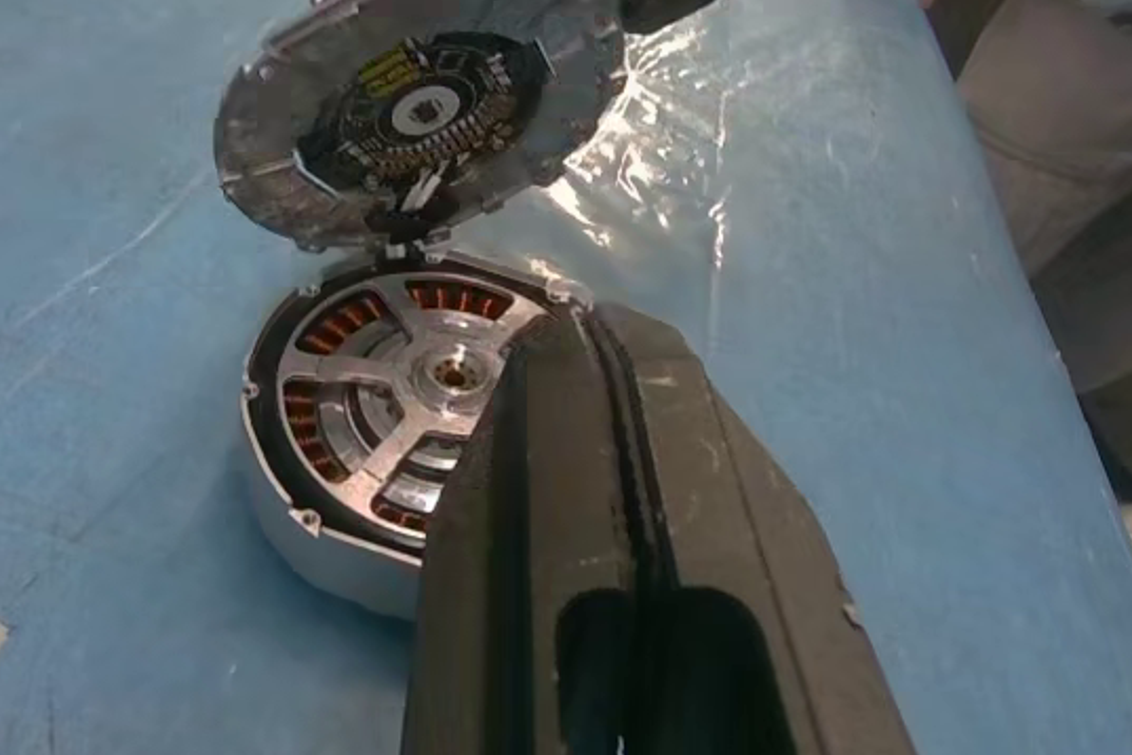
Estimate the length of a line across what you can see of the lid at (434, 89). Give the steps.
True size ≈ 9.0 cm
Edge pixels: (224, 190), (613, 3)
Size in pixels = √((613 − 224)² + (190 − 3)²) = 432 px
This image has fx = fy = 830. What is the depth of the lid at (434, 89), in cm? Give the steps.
Distance from the camera = focal length × true size ÷ size in pixels = 830 × 9.0 ÷ 432 = 17.3 cm
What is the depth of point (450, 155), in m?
0.192
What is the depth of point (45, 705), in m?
0.153
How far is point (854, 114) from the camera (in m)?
0.384
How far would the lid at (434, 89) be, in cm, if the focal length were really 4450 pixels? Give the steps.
Distance from the camera = focal length × true size ÷ size in pixels = 4450 × 9.0 ÷ 432 = 92.7 cm
